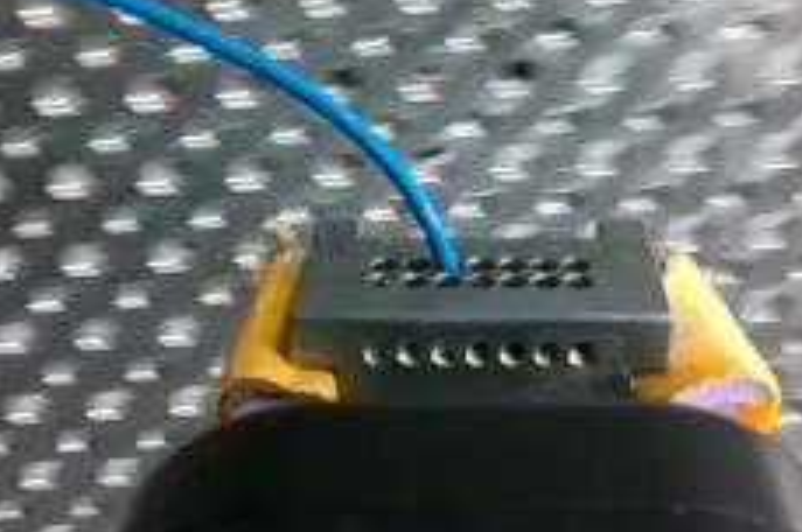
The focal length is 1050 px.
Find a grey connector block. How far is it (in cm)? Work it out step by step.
Location: (537, 323)
Edge pixels: (295, 311), (667, 311)
Apparent size = 667 − 295 = 372 px
Physical size ≈ 3.9 cm
Distance from the camera = focal length × physical size / apparent size = 1050 × 3.9 / 372 = 11.0 cm
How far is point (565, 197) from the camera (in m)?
0.244
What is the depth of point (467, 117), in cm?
23.6
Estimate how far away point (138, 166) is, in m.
0.239
